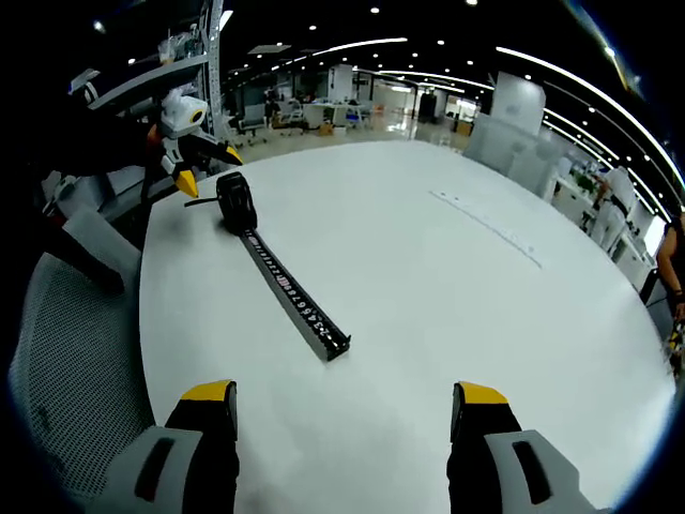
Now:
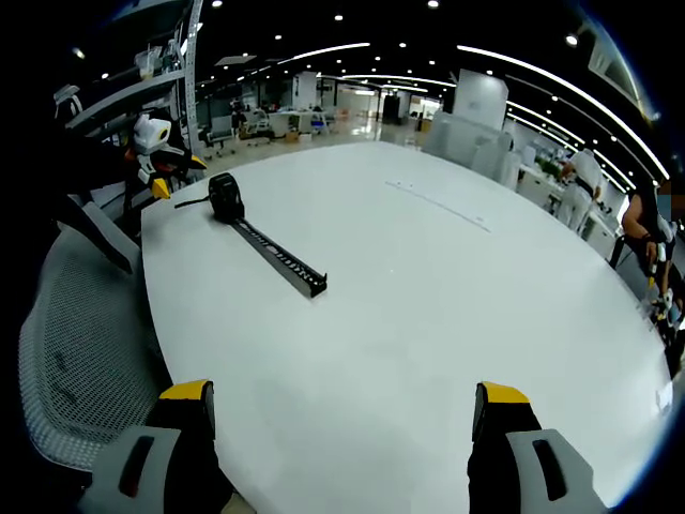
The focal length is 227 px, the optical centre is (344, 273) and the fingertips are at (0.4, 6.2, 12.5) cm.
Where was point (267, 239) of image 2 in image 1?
[278, 261]
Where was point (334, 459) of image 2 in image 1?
out of view
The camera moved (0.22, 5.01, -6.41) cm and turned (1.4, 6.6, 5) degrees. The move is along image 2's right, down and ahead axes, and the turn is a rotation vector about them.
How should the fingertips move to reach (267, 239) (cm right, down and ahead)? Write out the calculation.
Match in image 1: (278, 261)
Lens distortion: small
Without the rotation = (278, 261) rotated by (-1.4, -6.6, -5) degrees = (248, 273)
Parallax in y = 273 - 239 = 34 px
Pixels from centre = 273 - 273 = 0 px
Depth = (focal length * move down - pixels from centre * move ahead) / parallax = (227 * 5.01 - 0 * (-6.41)) / 34 = (1137.27 - 0) / 34 = 1137.27 / 34 = 33.4 cm
Right of the camera: about -12.1 cm
Down from the camera: about -5.2 cm
From the fingertips = (right, down, depth) - fingertips = (-12.1, -5.2, 33.4) - (0.4, 6.2, 12.5) = (-12.5, -11.4, 20.9) cm
Would the fingertips close on that exact spot? no
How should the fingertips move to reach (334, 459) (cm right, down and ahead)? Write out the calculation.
Match in image 1: out of view, so can't triangulate
Estimated depth: about 13.8 cm
Right of the camera: about -0.8 cm
Down from the camera: about 15.1 cm
From the fingertips = (right, down, depth) - fingertips = (-0.8, 15.1, 13.8) - (0.4, 6.2, 12.5) = (-1.2, 8.9, 1.3) cm
Would the fingertips close on that exact spot? no
